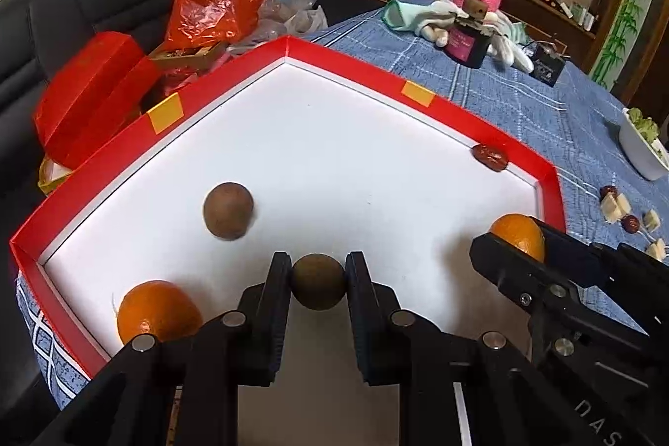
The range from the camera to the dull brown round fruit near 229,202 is 130 mm.
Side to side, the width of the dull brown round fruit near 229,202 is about 23 mm.
